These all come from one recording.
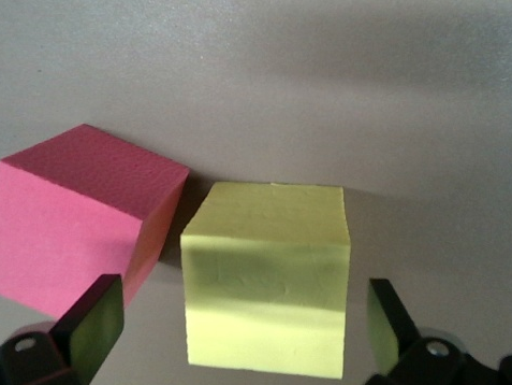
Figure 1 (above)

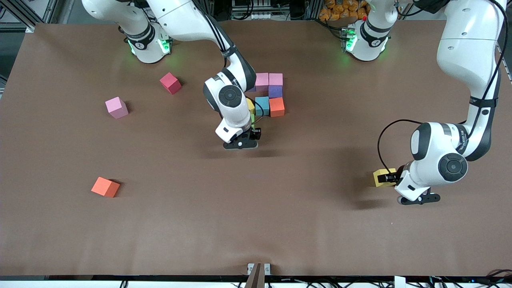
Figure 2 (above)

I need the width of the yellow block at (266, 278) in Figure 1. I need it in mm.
~62mm.
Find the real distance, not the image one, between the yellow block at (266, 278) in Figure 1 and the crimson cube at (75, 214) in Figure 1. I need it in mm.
~77mm.
